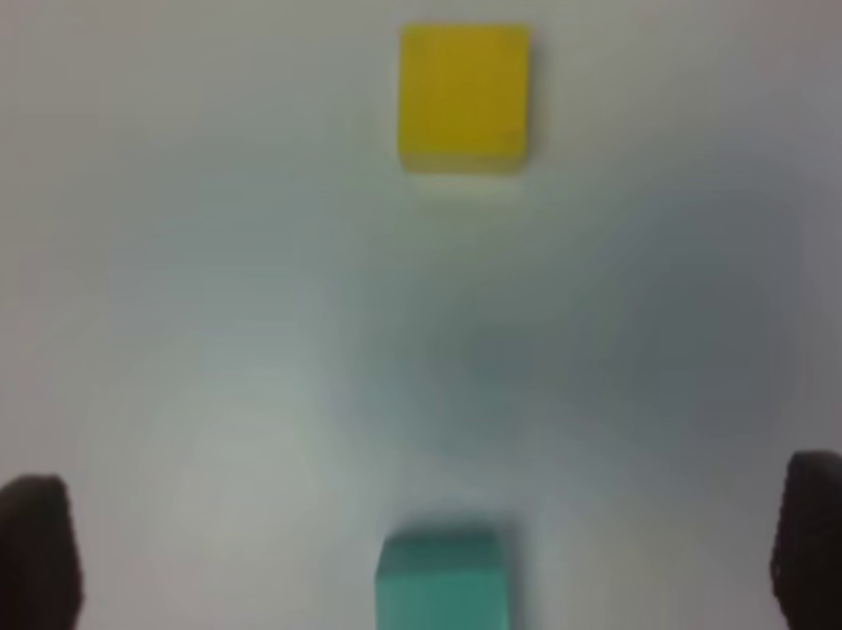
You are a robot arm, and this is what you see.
wrist view, fingers at the teal cube at (442,582), up or down?
down
gripper to the yellow cube at (465,97): go left or go right?
right
Right or left: which way to slide the gripper toward the teal cube at (442,582)?
right
